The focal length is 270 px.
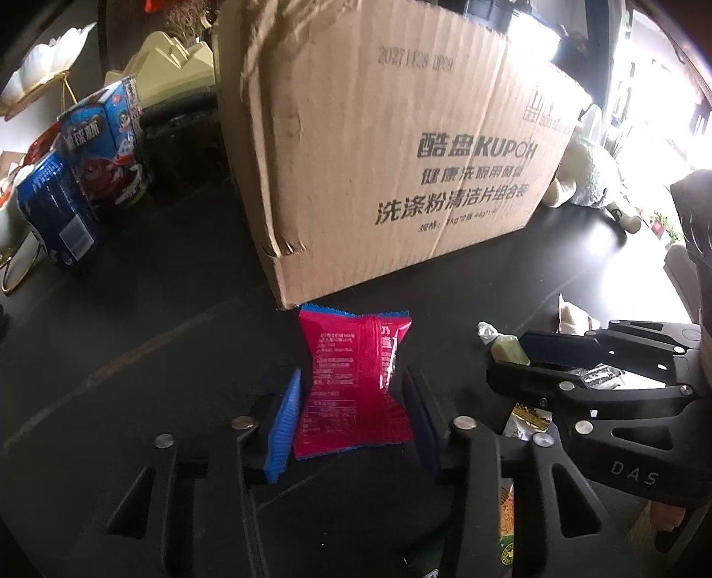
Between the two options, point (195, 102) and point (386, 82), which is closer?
point (386, 82)

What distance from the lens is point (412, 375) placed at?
0.108 metres

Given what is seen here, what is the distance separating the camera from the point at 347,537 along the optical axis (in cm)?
9.2

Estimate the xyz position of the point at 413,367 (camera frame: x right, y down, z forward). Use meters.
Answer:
(0.026, 0.028, 0.113)

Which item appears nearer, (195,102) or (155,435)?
(155,435)

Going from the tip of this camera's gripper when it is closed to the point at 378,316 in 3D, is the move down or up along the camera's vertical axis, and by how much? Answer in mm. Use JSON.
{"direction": "up", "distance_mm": 28}

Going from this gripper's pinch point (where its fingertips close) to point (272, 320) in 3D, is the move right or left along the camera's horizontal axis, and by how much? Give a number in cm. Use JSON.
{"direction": "left", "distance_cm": 4.6}

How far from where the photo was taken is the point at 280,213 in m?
0.096

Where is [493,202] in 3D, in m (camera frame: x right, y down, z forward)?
(0.094, -0.067, 0.157)

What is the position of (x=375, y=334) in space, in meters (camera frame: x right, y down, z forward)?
(0.010, 0.014, 0.123)

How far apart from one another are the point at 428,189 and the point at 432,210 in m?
0.017

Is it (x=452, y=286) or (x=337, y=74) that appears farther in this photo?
(x=452, y=286)

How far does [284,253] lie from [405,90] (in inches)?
3.28

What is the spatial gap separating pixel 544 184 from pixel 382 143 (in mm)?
172

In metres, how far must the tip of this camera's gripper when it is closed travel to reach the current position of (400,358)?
0.031

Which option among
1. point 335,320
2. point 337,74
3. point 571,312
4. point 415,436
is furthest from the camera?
point 571,312

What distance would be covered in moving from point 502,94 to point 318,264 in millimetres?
126

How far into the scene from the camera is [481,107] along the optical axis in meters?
0.089

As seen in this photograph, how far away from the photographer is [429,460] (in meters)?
0.073

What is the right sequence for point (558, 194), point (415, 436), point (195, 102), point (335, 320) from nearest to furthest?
point (415, 436) → point (335, 320) → point (195, 102) → point (558, 194)

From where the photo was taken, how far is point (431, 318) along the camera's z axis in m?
0.162

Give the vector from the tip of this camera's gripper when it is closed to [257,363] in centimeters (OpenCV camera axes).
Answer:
(-5.0, -0.2, 0.6)

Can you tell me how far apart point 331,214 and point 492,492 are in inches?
4.34

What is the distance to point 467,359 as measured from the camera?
14.8 cm

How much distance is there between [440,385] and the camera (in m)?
0.139

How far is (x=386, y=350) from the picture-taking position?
0.388 ft
